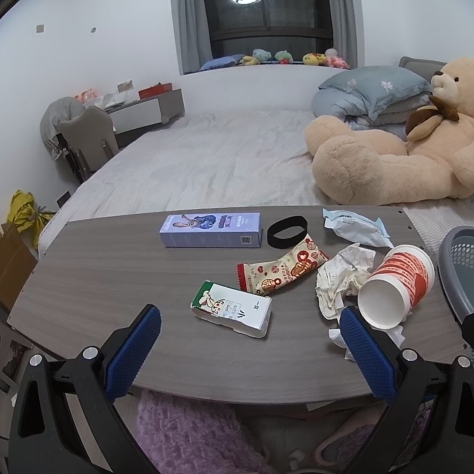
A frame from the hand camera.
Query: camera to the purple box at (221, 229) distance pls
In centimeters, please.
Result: About 31.1 centimeters from the camera.
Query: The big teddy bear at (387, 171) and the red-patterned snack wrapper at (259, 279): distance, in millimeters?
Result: Close to 464 millimeters.
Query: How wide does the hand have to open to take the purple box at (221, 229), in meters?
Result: My estimate is 0.051 meters.
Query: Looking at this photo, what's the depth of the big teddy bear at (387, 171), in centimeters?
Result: Looks like 47.6 centimeters.
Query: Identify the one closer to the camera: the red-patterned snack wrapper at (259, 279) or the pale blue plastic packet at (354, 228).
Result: Pretty sure it's the red-patterned snack wrapper.
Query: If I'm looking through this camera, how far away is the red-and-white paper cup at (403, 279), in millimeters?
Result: About 165 millimeters.
